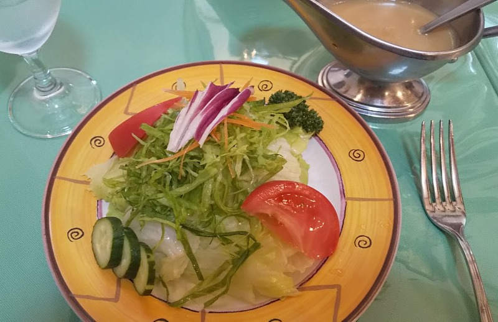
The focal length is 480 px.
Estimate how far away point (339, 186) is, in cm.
33.1
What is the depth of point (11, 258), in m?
0.319
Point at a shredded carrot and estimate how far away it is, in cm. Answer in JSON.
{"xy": [173, 156], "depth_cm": 31.9}
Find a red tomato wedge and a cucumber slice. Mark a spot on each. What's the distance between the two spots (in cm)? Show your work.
Red tomato wedge: pixel (295, 216), depth ≈ 30.1 cm
Cucumber slice: pixel (145, 271), depth ≈ 28.0 cm
Difference across the image ≈ 9.4 cm
Depth difference = 30.1 - 28.0 = 2.1 cm
Total distance = sqrt(difference across the image^2 + depth difference^2) = sqrt(9.4^2 + 2.1^2) = 9.6 cm
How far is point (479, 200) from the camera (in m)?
0.339
